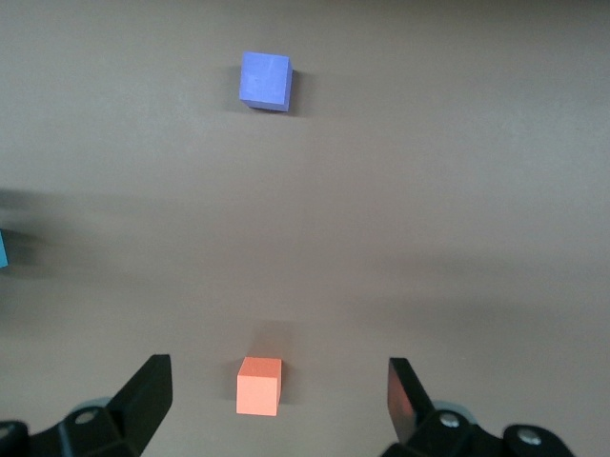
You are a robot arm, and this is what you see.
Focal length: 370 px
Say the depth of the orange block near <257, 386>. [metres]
0.548 metres
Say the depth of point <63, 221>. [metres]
0.574 metres
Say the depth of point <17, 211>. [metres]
0.574 metres
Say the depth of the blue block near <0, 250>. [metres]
0.580 metres
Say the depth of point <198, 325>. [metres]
0.595 metres
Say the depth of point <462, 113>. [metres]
0.525 metres
